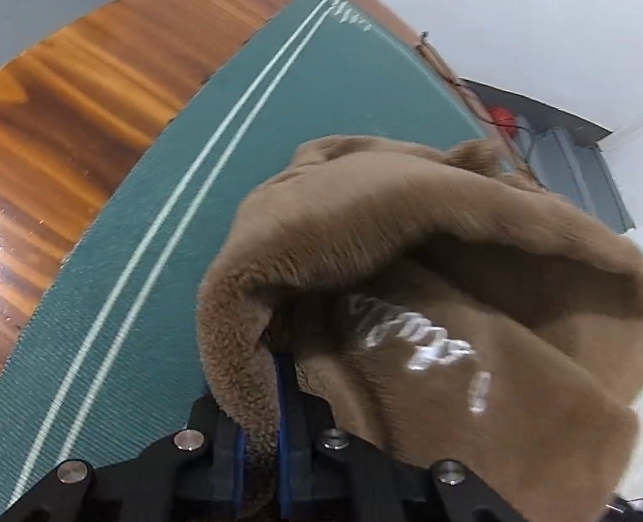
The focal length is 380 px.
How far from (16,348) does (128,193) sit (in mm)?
98

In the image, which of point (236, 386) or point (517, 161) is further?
point (517, 161)

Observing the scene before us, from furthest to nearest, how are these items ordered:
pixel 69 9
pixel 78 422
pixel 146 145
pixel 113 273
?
pixel 69 9 > pixel 146 145 > pixel 113 273 > pixel 78 422

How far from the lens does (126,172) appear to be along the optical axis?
0.183m

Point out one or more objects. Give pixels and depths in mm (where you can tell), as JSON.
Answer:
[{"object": "brown fleece", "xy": [483, 292]}, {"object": "green mat", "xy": [155, 231], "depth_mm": 180}]

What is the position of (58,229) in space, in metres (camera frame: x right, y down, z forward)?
(-0.125, -0.016, 0.149)

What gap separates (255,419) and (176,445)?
0.074 ft

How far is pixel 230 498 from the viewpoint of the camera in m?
0.065

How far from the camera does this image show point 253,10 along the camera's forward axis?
1.071 feet

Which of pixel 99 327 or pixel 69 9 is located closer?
pixel 99 327

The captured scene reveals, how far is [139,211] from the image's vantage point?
0.178 meters

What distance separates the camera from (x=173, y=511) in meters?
0.056

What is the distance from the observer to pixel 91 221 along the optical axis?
16.1 cm

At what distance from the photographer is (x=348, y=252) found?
0.121 meters

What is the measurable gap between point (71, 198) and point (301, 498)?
17.2 cm

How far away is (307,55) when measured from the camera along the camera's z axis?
34.4 cm

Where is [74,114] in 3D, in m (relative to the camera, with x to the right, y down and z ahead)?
(-0.139, -0.087, 0.172)

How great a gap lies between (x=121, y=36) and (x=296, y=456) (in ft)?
0.932
